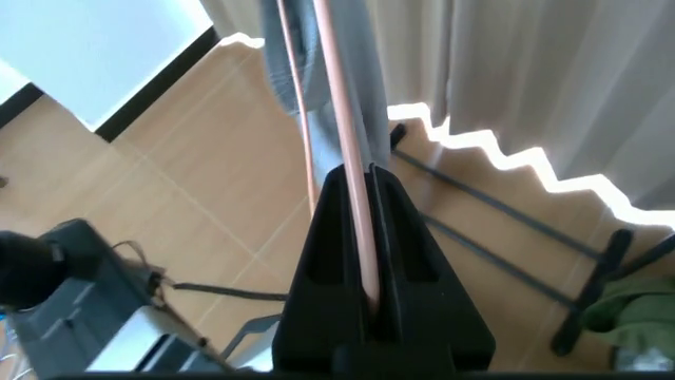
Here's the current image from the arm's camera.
Input: depth from camera for the surface at (550,159)
[1] 1.0 m
[2] 1.7 m
Output: [1] 1.0 m
Input: Do you think the surface at (649,151) or the surface at (655,308) is closer to the camera?
[1] the surface at (649,151)
[2] the surface at (655,308)
Output: [2] the surface at (655,308)
Input: how far away is the surface at (188,288) from the camera in this shot
[1] 0.6 m
[2] 1.2 m
[3] 2.5 m
[4] 0.3 m
Output: [2] 1.2 m
Input: In this photo, does the surface at (247,225) lie less than 2.2 m from the point the shot was taken from?
[1] No
[2] Yes
Output: [2] Yes
Input: Report the depth value at the surface at (47,143).
[1] 3.3 m
[2] 1.9 m
[3] 1.1 m
Output: [2] 1.9 m
Input: Now find how far the surface at (166,157) is from the surface at (550,159).
[1] 2.8 m
[2] 1.5 m
Output: [2] 1.5 m
Input: From the camera, how far is the surface at (166,157)?
[1] 1.6 m
[2] 2.3 m
Output: [1] 1.6 m
Input: how far between the surface at (649,151) and the surface at (247,225)
[1] 0.6 m
[2] 1.7 m
[3] 0.9 m
[4] 1.2 m
Output: [4] 1.2 m
